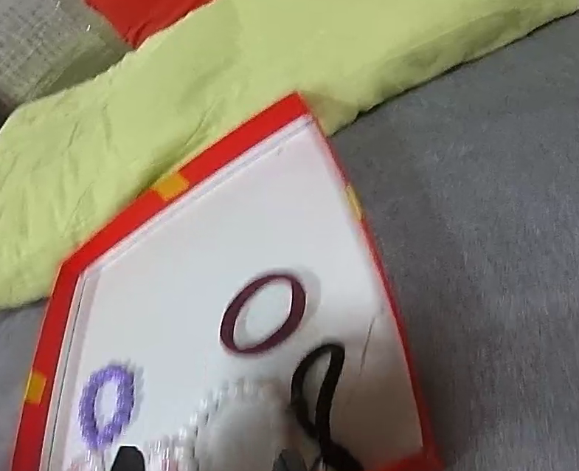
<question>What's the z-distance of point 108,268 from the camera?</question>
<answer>37.7 centimeters</answer>
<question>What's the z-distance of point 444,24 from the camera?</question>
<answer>28.6 centimeters</answer>
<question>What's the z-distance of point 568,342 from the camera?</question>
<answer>15.6 centimeters</answer>
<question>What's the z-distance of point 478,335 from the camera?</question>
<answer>17.8 centimeters</answer>
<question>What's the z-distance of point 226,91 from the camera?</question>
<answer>35.8 centimeters</answer>
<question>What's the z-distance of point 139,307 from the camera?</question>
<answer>31.0 centimeters</answer>
